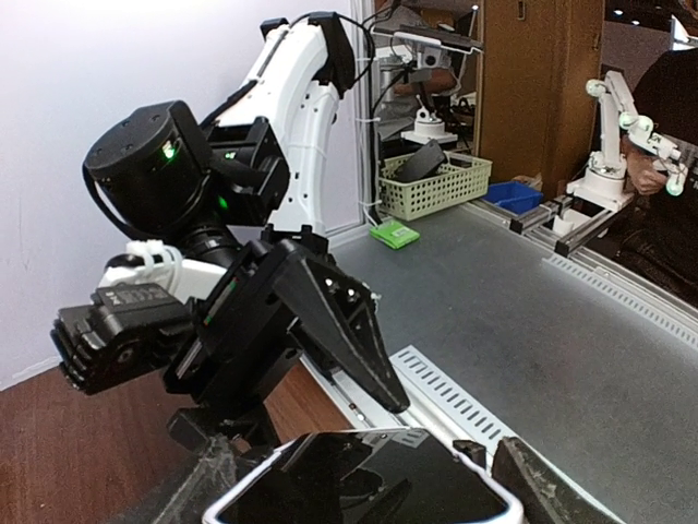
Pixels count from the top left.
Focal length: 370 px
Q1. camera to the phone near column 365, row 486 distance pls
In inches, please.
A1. 3.0

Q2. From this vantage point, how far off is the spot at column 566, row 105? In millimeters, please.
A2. 2225

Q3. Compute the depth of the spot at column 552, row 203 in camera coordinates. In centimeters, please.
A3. 77.5

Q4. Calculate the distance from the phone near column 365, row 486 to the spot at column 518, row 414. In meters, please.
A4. 0.356

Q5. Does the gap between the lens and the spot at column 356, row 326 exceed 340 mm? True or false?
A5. False.

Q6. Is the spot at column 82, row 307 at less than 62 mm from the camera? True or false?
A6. False.

